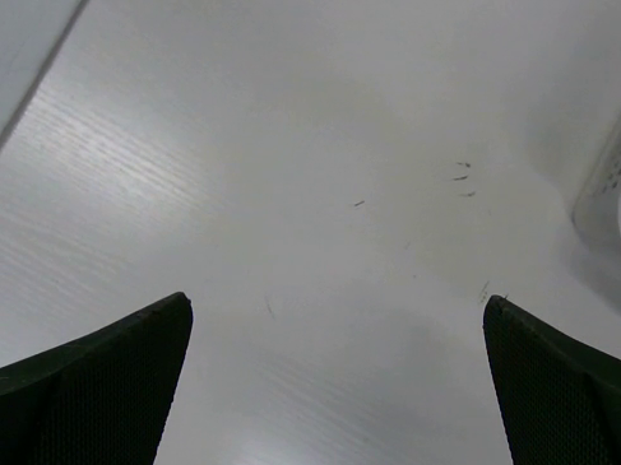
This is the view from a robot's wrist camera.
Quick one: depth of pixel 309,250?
approx. 13.9 in
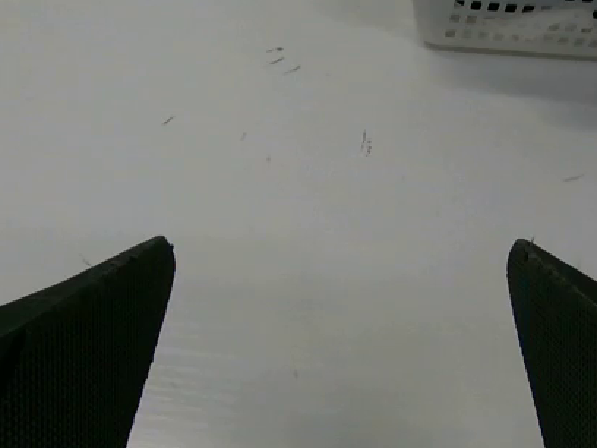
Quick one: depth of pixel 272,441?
approx. 9.7 in
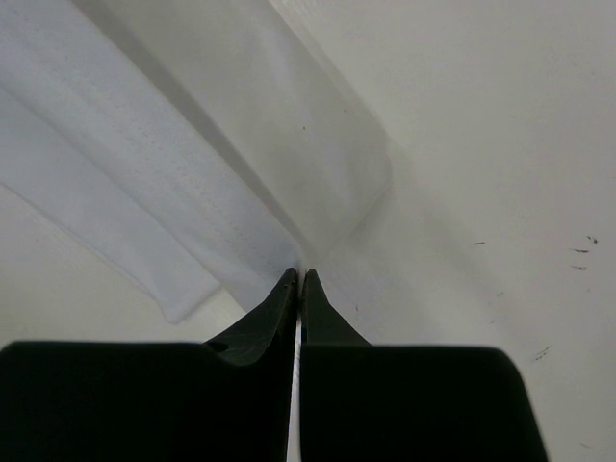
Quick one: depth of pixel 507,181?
approx. 9.9 in
